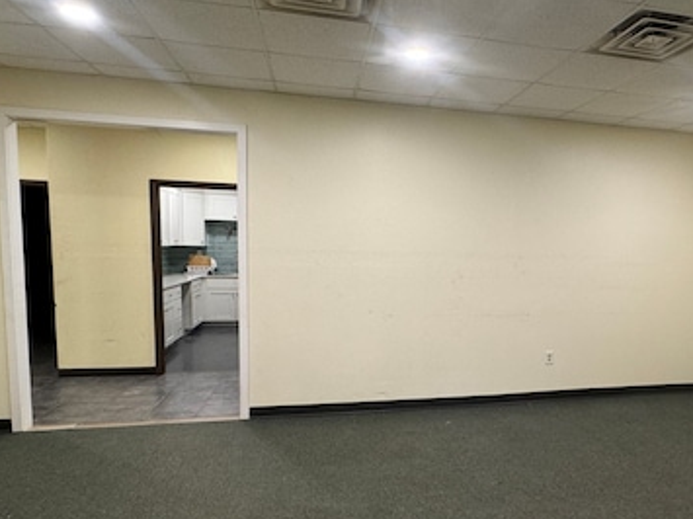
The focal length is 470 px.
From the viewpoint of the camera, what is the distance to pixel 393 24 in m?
2.49

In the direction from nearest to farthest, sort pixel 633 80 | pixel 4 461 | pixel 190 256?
pixel 633 80
pixel 4 461
pixel 190 256

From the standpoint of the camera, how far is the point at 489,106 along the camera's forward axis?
375 centimetres

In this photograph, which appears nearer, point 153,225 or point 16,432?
point 16,432

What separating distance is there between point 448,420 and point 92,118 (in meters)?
3.40

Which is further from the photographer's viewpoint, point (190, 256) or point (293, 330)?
point (190, 256)

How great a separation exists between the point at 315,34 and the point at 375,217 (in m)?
1.55

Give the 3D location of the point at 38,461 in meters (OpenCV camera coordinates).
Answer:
(-1.85, 1.29, 3.34)

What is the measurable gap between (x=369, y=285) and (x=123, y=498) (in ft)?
6.94

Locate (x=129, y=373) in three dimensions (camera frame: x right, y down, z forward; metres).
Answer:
(-2.11, 1.20, 5.35)

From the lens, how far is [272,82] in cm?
363

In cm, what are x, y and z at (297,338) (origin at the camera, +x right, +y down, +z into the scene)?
(-34, 65, 394)

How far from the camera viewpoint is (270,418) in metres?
3.89

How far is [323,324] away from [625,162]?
311 centimetres

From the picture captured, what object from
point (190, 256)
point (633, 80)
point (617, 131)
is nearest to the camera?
point (633, 80)

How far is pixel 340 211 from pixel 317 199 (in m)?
0.20

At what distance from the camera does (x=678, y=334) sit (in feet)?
13.5

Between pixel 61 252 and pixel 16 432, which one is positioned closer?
pixel 16 432

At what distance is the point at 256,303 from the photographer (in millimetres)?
3915

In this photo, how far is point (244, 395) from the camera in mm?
3898

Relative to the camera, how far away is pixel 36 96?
3810 millimetres

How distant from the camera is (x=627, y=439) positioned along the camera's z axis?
121 inches

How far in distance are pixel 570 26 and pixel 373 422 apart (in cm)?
299
